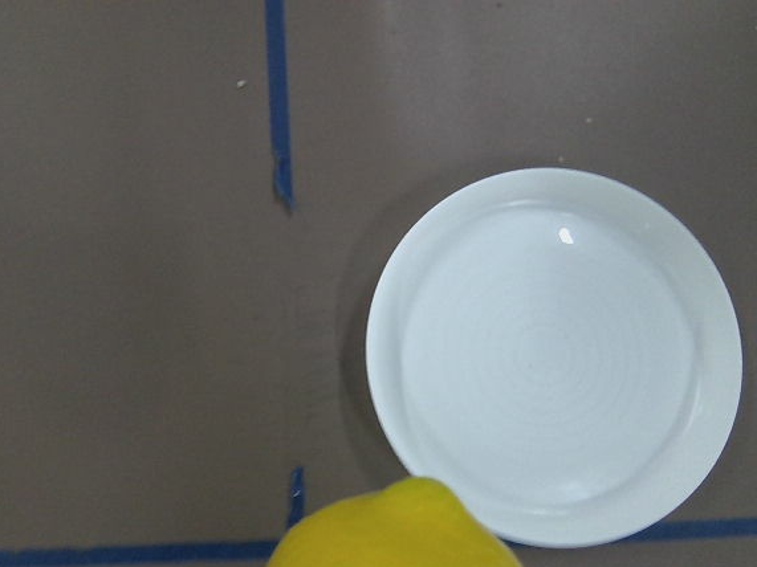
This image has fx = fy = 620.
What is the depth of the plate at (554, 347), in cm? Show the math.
True size ≈ 19.2 cm
Edge pixels: (401, 241), (711, 466)
Apparent size = √((711 − 401)² + (466 − 241)²) = 383 px
Depth = focal length × true size ÷ apparent size = 620 × 19.2 ÷ 383 = 31.1 cm
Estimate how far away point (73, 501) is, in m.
0.300
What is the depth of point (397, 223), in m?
0.320
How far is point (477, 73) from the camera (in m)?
0.328
